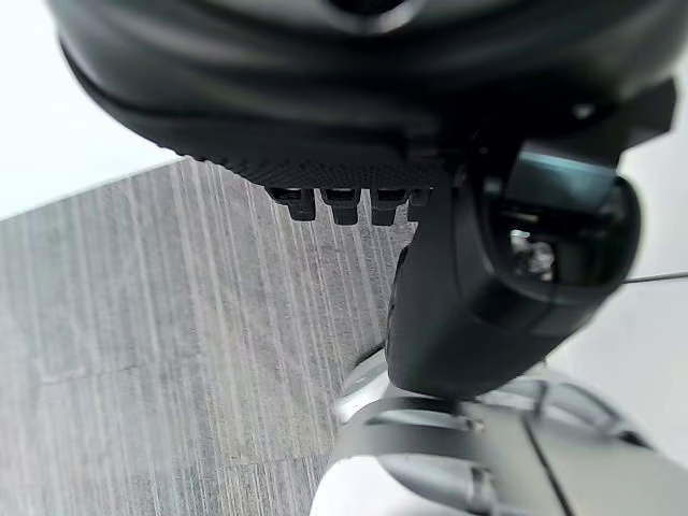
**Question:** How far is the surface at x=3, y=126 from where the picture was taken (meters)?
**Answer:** The surface at x=3, y=126 sits about 0.508 meters away.

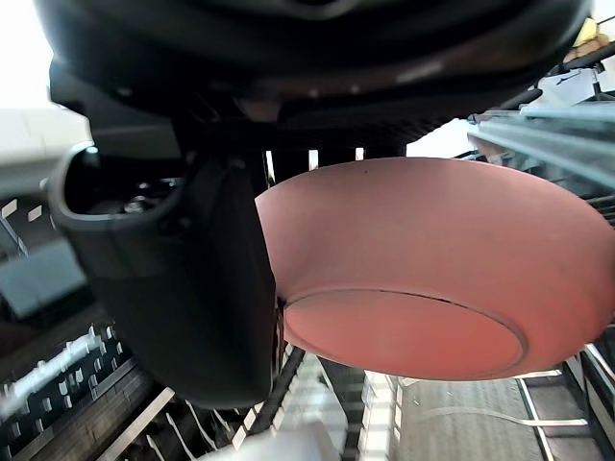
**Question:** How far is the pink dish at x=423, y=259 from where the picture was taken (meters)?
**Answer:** The pink dish at x=423, y=259 sits about 0.085 meters away.

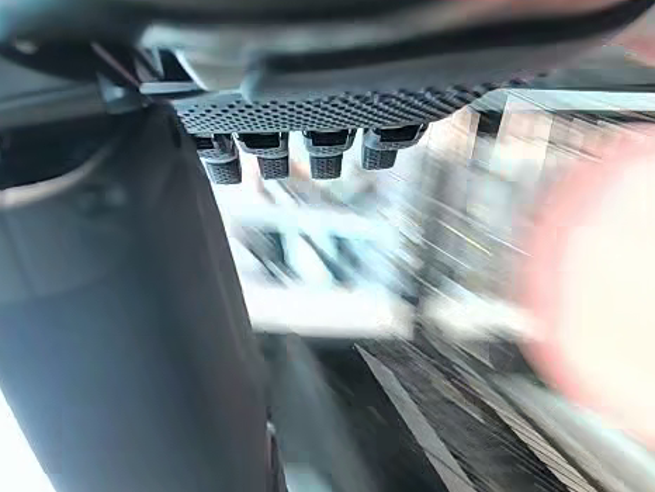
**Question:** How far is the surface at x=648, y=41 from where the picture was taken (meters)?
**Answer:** The surface at x=648, y=41 sits about 0.115 meters away.

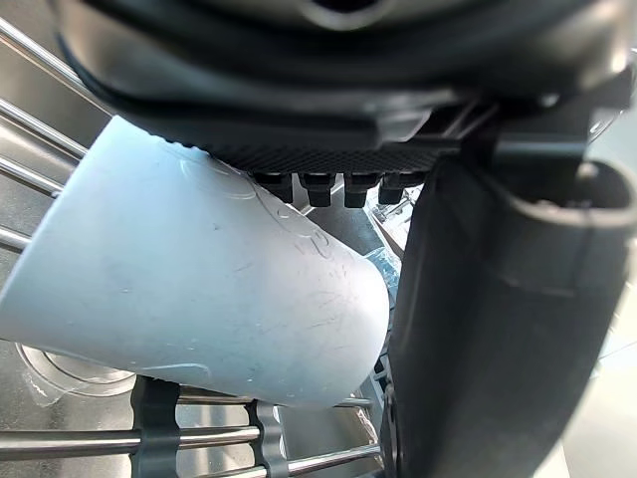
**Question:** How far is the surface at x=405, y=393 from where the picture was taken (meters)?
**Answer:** The surface at x=405, y=393 sits about 0.068 meters away.

